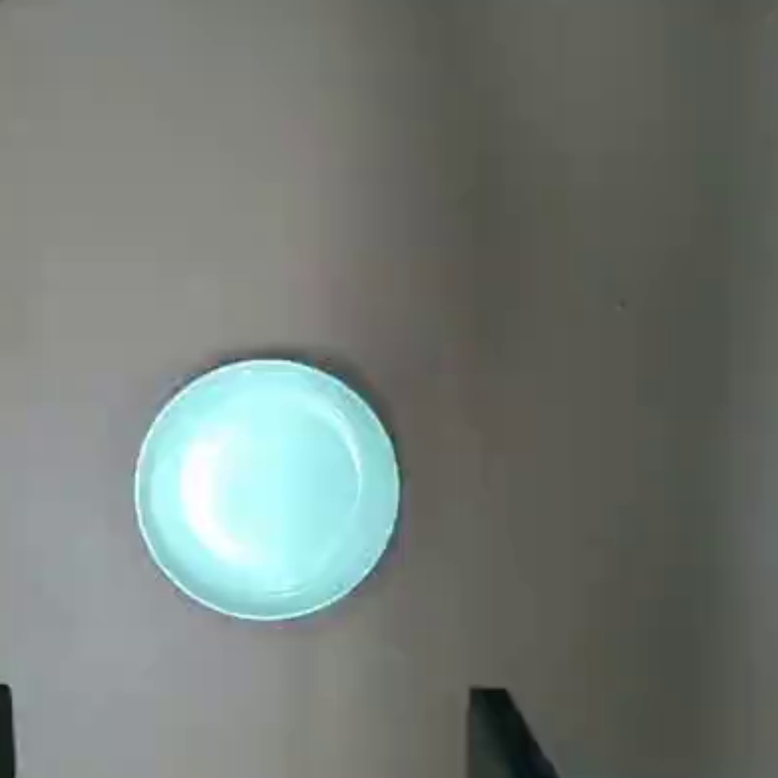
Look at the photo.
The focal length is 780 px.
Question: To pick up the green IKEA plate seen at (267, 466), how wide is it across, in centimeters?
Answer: 20.2 cm

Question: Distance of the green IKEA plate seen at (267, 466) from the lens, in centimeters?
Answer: 60.5 cm

